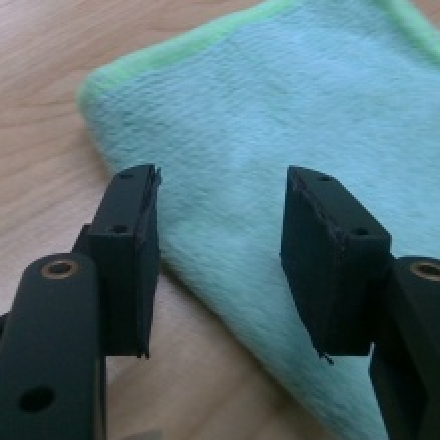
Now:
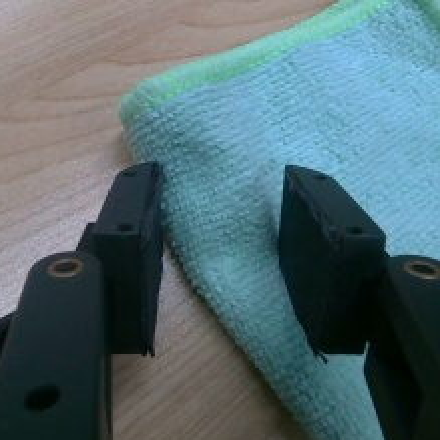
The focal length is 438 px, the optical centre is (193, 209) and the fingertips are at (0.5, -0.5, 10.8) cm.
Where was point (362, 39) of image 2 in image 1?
[302, 15]
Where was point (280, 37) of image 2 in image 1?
[221, 21]
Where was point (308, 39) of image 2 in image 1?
[248, 20]
